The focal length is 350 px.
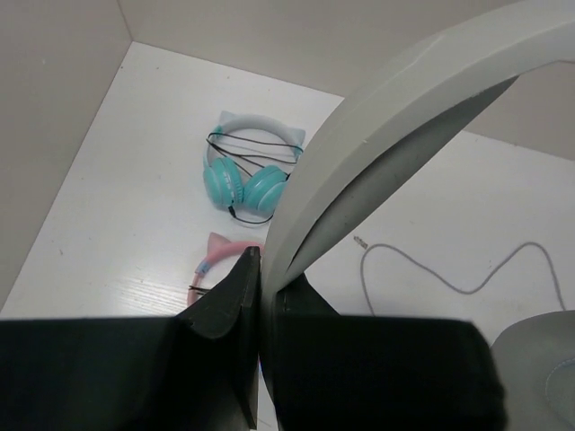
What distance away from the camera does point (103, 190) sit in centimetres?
61.8

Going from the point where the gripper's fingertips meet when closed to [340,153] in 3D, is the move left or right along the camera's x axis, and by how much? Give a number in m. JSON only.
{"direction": "right", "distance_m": 0.019}

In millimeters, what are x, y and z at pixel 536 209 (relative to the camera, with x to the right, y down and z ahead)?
(518, -19, 725)

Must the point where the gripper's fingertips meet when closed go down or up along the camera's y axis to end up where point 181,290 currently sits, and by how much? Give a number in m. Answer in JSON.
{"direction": "down", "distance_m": 0.102}

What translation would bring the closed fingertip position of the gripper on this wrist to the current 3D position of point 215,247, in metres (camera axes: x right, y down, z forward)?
(-0.115, 0.031, 0.444)

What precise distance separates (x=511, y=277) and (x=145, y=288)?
0.669 metres

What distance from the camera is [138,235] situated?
60.2 cm

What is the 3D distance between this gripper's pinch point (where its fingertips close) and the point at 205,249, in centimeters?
48.1

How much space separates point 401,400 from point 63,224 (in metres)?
0.682

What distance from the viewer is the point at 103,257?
583 millimetres

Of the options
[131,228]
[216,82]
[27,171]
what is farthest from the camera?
[216,82]

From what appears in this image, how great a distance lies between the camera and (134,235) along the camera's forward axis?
23.65 inches

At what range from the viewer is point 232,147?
677mm

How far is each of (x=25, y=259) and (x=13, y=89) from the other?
0.873ft

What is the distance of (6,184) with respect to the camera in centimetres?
49.3

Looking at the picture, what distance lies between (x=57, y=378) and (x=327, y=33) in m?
0.678

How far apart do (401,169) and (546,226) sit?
79.9cm

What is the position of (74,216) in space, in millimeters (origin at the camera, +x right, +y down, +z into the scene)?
(-364, -3, 597)

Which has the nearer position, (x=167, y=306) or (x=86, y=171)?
(x=167, y=306)

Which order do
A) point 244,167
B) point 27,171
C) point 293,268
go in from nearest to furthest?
point 293,268 < point 27,171 < point 244,167

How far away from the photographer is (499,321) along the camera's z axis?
0.638 meters

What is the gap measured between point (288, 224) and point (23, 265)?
0.638 meters

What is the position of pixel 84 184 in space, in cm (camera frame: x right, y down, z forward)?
(-35.7, -6.0, 61.8)

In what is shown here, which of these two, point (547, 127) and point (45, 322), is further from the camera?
point (547, 127)

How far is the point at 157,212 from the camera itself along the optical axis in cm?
61.9

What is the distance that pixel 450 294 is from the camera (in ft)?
2.107

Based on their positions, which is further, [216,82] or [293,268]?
[216,82]
